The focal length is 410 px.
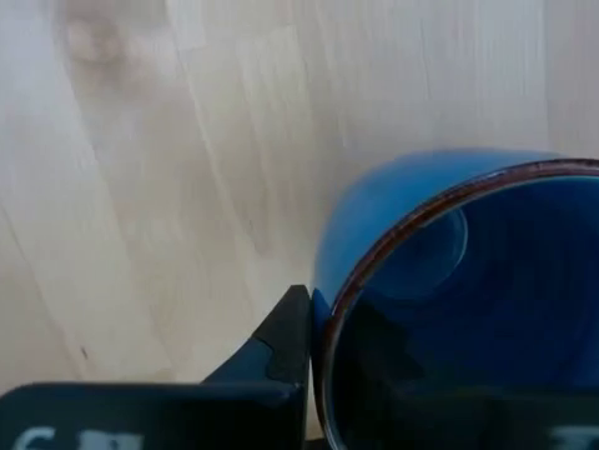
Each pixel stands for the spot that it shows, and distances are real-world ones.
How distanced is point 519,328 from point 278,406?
127 mm

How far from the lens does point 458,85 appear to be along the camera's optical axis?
17.1 centimetres

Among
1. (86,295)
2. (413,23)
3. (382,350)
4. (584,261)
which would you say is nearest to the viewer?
(382,350)

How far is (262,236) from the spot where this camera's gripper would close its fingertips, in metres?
0.079

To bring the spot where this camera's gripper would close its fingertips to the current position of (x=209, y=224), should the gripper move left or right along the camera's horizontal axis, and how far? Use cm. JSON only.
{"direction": "left", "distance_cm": 4.5}

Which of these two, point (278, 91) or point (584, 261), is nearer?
point (584, 261)

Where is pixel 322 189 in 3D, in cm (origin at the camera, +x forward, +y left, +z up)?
(18.0, -1.0, 1.6)

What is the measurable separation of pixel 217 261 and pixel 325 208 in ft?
0.182

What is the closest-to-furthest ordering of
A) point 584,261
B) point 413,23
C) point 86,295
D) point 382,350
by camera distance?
point 382,350 < point 584,261 < point 413,23 < point 86,295

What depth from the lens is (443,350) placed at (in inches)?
5.54

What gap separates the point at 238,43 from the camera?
16.2 centimetres

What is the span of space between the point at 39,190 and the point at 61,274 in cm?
4.0

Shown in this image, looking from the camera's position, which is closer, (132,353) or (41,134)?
(41,134)

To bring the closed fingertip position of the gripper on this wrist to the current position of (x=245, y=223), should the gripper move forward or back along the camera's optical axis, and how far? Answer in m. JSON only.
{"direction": "forward", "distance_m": 0.072}

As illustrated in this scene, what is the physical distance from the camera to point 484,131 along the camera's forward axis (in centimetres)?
17.7

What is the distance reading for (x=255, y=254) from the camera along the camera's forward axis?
0.612ft

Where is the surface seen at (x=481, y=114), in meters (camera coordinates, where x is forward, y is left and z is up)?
(0.175, -0.077, 0.047)

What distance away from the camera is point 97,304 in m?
0.189

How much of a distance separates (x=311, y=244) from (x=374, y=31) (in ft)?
0.304

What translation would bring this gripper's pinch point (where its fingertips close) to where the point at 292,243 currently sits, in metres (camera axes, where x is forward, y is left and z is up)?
(0.076, 0.008, 0.012)

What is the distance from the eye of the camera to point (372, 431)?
0.066 metres

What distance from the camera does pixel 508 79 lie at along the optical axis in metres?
0.172

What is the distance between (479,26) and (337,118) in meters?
0.066

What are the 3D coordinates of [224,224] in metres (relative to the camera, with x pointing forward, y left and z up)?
(0.182, 0.034, 0.000)

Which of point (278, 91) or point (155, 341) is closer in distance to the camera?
point (278, 91)

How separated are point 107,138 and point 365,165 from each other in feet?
0.365

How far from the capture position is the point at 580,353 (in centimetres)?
11.9
